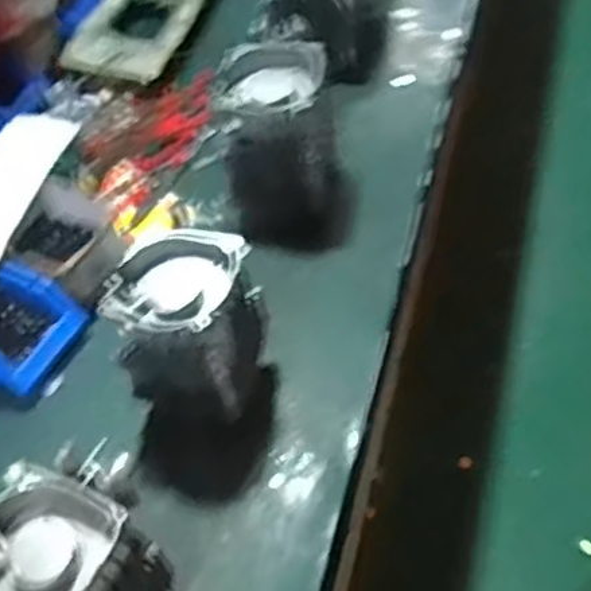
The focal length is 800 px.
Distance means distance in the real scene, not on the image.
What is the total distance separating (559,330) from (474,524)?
460mm

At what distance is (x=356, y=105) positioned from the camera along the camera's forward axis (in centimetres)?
114.7

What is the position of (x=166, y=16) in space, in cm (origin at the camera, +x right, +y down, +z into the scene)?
(-20.1, -43.2, 125.5)

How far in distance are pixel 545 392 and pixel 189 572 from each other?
1.14 m

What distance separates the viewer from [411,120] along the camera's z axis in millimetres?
1160

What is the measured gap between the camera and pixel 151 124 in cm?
111.3

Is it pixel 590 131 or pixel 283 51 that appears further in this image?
pixel 590 131

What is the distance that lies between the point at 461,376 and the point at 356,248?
77.0 centimetres

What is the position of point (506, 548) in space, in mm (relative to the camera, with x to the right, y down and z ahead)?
(415, 498, 1581)

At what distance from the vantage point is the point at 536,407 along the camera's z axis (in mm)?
1717

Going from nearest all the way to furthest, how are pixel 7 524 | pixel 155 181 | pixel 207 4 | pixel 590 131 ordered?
pixel 7 524 < pixel 155 181 < pixel 207 4 < pixel 590 131

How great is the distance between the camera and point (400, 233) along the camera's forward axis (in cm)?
105.6

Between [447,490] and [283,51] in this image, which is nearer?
[283,51]

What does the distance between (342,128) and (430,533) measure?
866 millimetres

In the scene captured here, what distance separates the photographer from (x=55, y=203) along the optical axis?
3.311ft

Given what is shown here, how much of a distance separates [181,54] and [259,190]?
1.402 feet

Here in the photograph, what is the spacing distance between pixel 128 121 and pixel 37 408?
1.455 feet

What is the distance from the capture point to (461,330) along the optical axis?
1.72 metres

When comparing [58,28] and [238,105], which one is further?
[58,28]

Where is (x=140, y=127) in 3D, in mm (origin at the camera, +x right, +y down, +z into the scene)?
(-215, -233, 1119)

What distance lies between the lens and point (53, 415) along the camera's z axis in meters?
0.92

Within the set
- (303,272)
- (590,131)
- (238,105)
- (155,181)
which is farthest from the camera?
(590,131)

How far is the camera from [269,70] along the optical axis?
944mm
